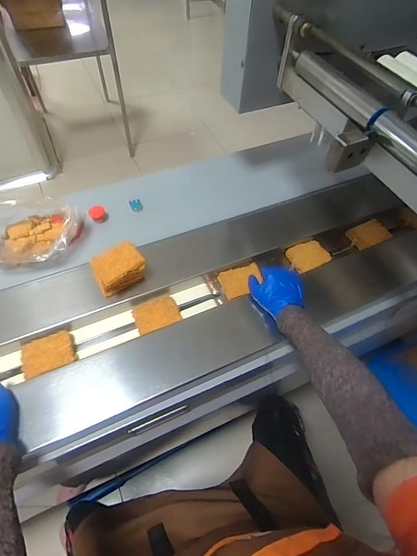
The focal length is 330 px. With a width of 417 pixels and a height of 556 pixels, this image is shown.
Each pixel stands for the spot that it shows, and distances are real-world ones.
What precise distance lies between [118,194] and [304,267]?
509 mm

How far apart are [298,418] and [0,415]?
700 millimetres

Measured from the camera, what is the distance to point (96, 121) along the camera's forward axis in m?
2.413

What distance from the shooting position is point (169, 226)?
866 millimetres

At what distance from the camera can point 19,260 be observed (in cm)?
71.3

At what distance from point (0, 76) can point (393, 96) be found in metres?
1.836

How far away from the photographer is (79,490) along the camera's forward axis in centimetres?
107.4

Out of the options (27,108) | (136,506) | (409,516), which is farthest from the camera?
(27,108)

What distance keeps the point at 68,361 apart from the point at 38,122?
2392 millimetres

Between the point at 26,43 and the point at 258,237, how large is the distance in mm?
1800

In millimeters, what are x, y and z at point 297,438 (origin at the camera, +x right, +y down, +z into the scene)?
(206, 373, 754)

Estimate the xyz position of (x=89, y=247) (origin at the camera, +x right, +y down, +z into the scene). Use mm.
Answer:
(-279, -72, 764)

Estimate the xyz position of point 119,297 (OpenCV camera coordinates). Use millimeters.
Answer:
(-182, 40, 666)

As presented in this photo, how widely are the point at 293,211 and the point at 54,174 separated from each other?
1.722 meters

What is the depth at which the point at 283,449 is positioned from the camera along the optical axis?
76.1 cm

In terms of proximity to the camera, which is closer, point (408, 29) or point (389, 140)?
point (389, 140)

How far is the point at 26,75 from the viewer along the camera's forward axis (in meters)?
2.253

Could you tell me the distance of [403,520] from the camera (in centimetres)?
29.8

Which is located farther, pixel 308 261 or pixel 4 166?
pixel 4 166

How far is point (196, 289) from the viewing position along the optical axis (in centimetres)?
73.4

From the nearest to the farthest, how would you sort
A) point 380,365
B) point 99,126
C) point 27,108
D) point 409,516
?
point 409,516, point 380,365, point 27,108, point 99,126

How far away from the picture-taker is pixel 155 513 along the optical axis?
673mm
